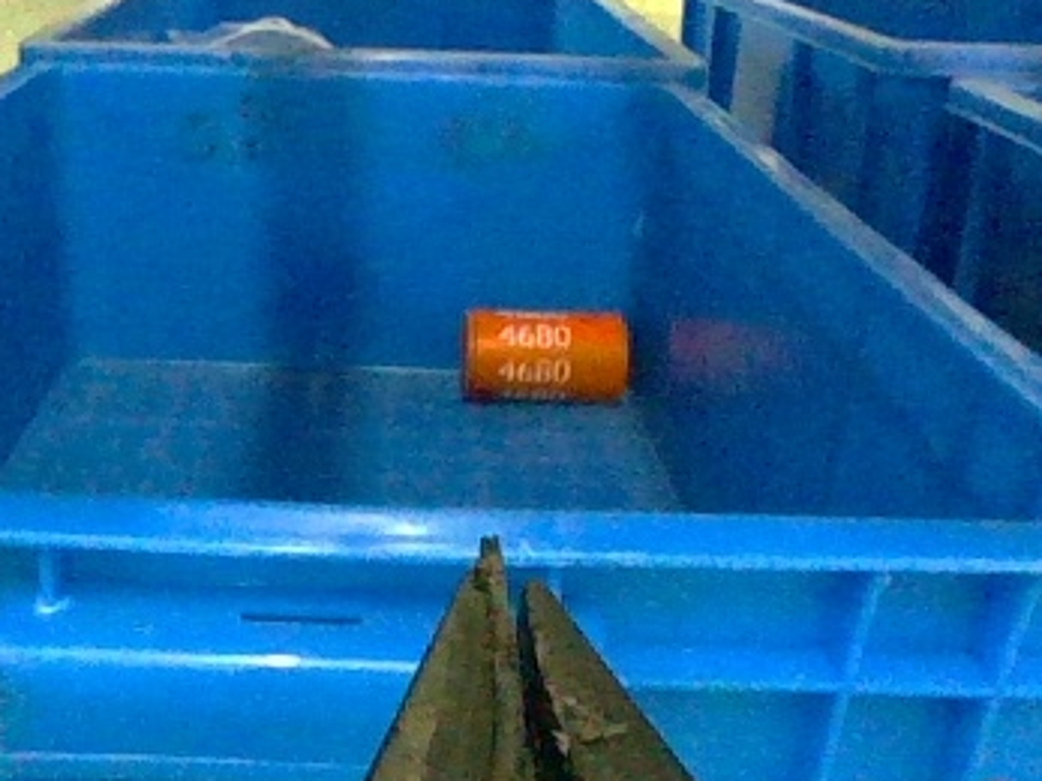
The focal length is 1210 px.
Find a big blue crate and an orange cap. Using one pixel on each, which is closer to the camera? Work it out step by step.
Big blue crate: at (833, 70), depth ~ 69.2 cm
Orange cap: at (521, 352), depth ~ 58.2 cm
Comparison: 58.2 < 69.2
Closer to the camera: orange cap
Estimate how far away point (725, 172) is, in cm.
47.5
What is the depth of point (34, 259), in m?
0.562
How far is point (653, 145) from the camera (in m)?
0.582
